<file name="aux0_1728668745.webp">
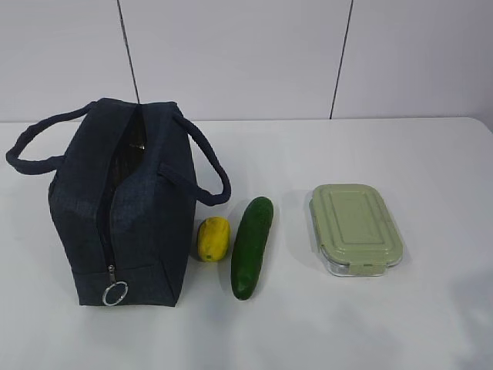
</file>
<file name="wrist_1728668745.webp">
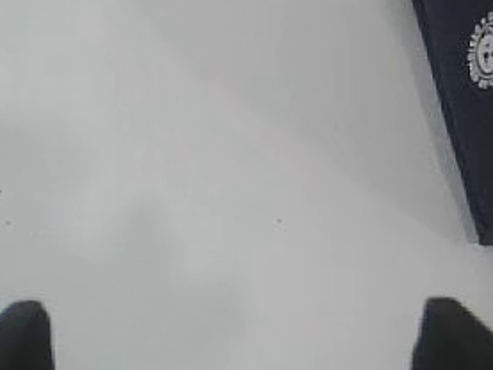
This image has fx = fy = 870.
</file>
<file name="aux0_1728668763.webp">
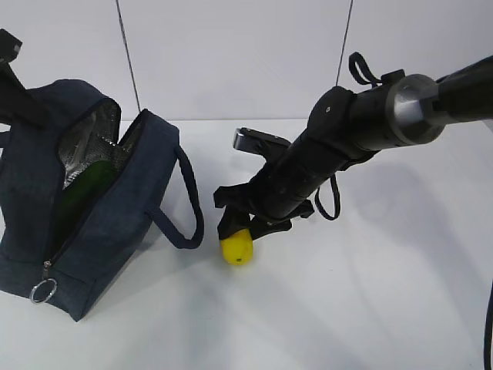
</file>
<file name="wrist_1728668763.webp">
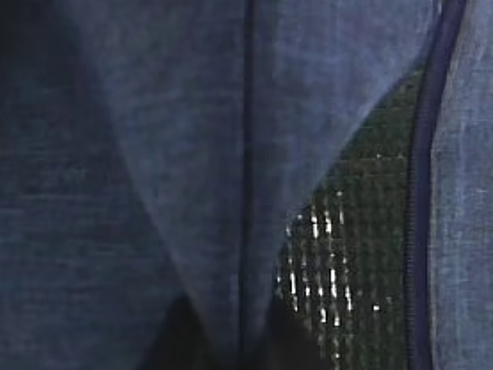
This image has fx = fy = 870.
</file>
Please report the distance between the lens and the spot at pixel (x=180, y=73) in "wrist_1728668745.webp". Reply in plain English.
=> 19.0 in.
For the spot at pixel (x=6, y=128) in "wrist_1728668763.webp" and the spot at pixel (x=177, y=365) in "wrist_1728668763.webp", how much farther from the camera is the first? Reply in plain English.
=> Approximately 1.5 in.
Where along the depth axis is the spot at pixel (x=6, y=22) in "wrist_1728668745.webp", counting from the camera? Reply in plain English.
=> About 19.8 in from the camera.
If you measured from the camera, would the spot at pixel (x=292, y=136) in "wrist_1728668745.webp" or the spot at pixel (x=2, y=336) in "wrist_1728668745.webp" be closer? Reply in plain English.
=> The spot at pixel (x=2, y=336) in "wrist_1728668745.webp" is closer to the camera.
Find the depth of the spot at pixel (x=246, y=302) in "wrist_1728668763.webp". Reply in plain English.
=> Looks like 4.3 in.
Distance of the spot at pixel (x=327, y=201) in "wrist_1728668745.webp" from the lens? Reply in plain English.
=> Maybe 17.2 in.
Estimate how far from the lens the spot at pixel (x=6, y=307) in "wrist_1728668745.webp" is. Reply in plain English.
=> Around 15.6 in.
